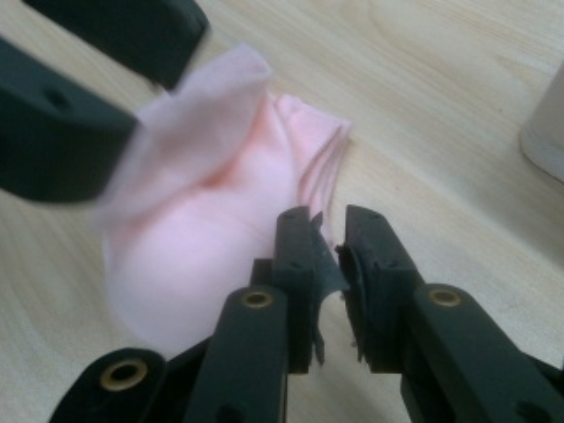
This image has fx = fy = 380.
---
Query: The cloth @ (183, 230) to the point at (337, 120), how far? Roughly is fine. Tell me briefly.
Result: I'd say 8 cm.
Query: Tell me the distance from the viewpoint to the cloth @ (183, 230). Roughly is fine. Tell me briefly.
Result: About 14 cm.
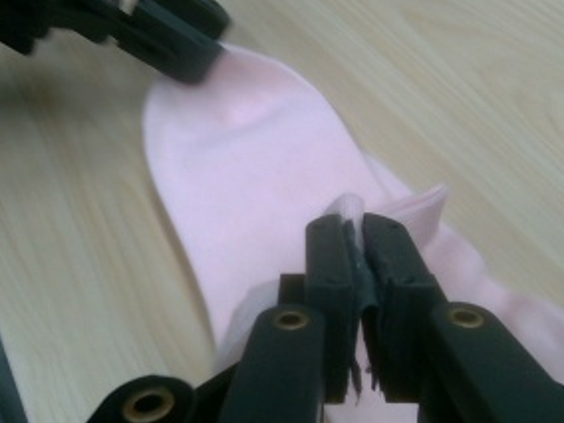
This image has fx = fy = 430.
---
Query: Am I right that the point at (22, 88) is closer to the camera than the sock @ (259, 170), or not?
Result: Nope.
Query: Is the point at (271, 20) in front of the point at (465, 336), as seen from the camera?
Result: Nope.
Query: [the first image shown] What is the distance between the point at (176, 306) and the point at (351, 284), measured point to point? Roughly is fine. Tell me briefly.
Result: Around 7 cm, point to point.
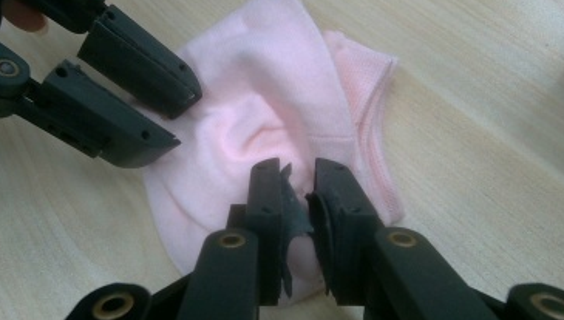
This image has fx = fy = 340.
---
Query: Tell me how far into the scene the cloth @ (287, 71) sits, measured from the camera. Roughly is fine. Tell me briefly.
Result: Its depth is about 10 cm.
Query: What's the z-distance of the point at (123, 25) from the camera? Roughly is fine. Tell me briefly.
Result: Maybe 11 cm.
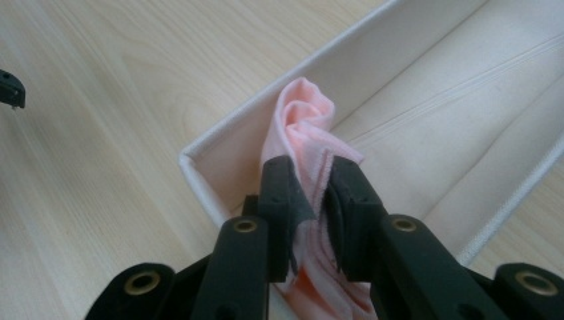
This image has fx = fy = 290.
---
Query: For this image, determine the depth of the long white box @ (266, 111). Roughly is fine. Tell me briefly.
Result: Roughly 12 cm from the viewpoint.
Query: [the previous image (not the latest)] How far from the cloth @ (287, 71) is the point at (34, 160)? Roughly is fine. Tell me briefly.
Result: Close to 12 cm.
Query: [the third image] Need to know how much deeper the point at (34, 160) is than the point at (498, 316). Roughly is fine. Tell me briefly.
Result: Roughly 8 cm.
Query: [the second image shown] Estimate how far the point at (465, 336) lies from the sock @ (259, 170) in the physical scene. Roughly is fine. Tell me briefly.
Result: That's roughly 14 cm.
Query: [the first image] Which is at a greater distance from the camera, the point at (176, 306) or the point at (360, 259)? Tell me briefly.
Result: Probably the point at (176, 306).
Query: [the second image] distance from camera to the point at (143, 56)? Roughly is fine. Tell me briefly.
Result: The point at (143, 56) sits about 20 cm away.
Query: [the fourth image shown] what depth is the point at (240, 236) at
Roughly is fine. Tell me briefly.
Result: 7 cm, roughly.
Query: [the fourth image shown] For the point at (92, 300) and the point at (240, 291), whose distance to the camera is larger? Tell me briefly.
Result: My answer is the point at (92, 300).
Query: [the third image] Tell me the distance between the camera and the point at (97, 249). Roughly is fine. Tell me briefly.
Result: Close to 12 cm.
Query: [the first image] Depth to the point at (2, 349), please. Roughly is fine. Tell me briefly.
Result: Its depth is about 14 cm.
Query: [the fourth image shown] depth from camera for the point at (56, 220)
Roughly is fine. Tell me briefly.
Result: Estimated at 21 cm.
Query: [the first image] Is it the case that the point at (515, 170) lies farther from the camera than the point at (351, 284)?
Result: Yep.
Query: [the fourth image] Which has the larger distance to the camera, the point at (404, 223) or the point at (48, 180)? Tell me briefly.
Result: The point at (48, 180) is deeper.
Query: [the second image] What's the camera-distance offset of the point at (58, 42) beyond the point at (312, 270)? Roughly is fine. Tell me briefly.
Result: Something like 17 cm.
